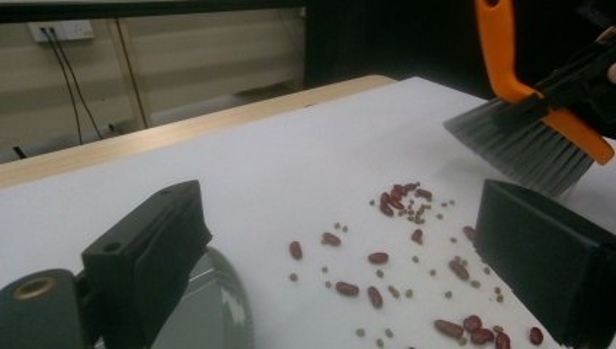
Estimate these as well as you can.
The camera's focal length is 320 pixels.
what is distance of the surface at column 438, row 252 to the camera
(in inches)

About 10.3 in.

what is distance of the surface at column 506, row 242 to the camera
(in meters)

About 0.081 m.

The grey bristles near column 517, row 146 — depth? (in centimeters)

About 30.1 cm.

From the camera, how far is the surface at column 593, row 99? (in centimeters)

About 24.7 cm.

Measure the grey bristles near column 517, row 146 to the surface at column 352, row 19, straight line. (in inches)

About 48.3 in.

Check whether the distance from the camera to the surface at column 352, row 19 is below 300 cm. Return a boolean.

True

